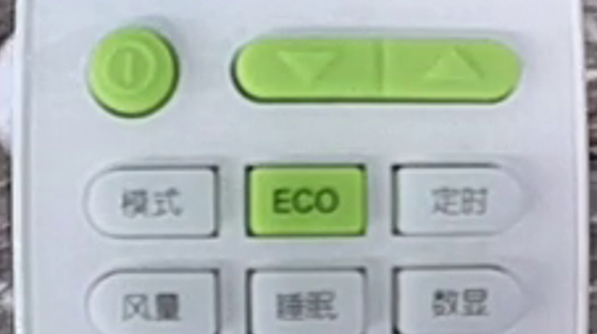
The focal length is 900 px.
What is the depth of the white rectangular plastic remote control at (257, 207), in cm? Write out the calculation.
True size ≈ 5.4 cm
Endpoints: (17, 207), (585, 207)
Size in the image = 585 - 17 = 568 px
Depth = focal length × true size / size in the image = 900 × 5.4 / 568 = 8.6 cm
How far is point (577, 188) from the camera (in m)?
0.084
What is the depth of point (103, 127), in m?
0.082
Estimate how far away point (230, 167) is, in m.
0.083
